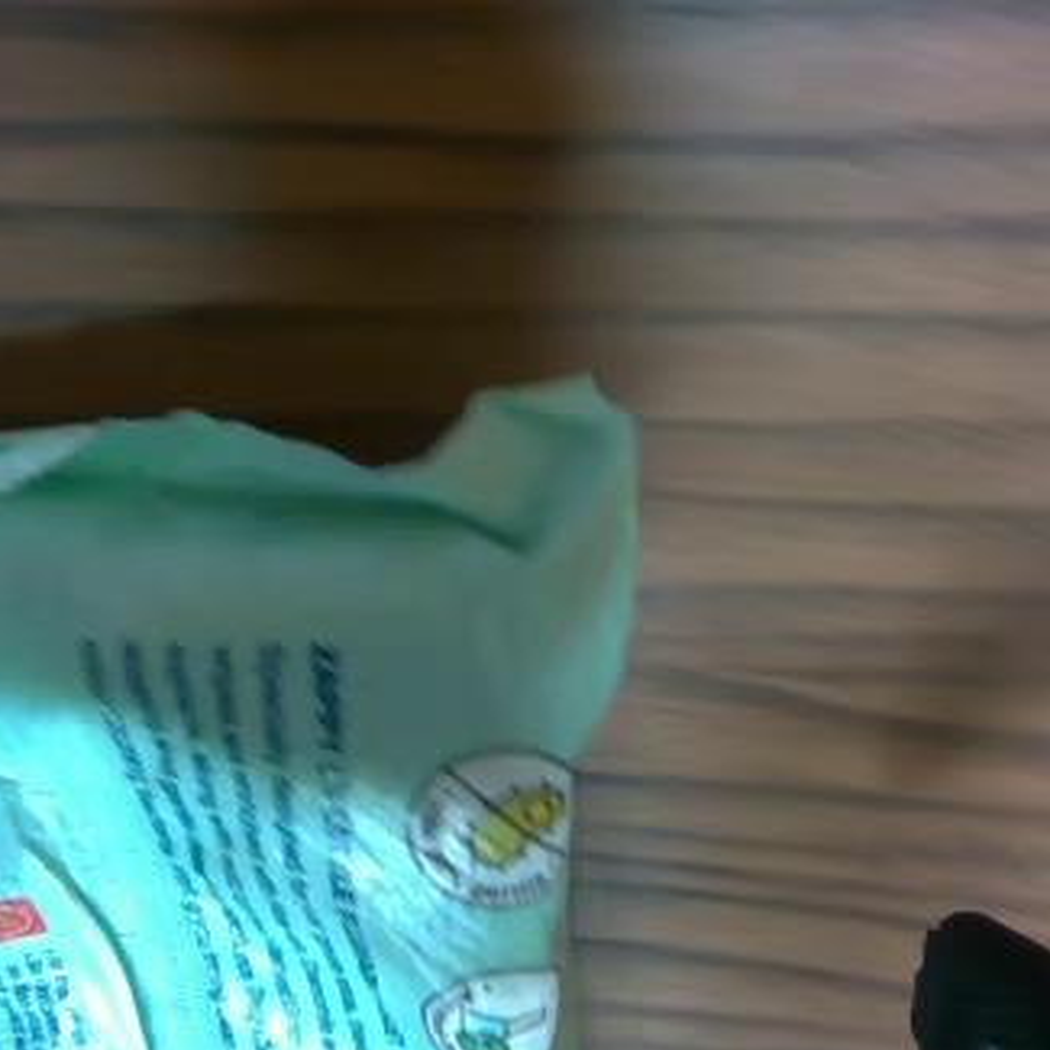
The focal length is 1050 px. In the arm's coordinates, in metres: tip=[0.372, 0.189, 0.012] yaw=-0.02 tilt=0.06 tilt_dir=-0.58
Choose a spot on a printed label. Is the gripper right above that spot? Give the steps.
Printed label: at (489, 825)
Going straight down, the gripper lands at: (424, 960)
Error right in the picture ≈ 0.005 m
Error up in the picture ≈ 0.021 m
Picture right, in the arm's axes = (cos(yaw), sin(yaw)) = (cos(-0.02), sin(-0.02)) = (1.000, -0.020)
Picture up, in the arm's axes = (-sin(yaw), cos(yaw)) = (0.020, 1.000)
Move = error right * picture right + error up * picture up = 0.005 * (1.000, -0.020) + 0.021 * (0.020, 1.000) = (0.005, 0.021) m
New position = tip + move = (0.372, 0.189) + (0.005, 0.021) = (0.377, 0.210) m
Length of the move = sqrt(0.005^2 + 0.021^2) = 0.022 m
Lined up (within 0.02 m)? 0.022 >= 0.02, so no
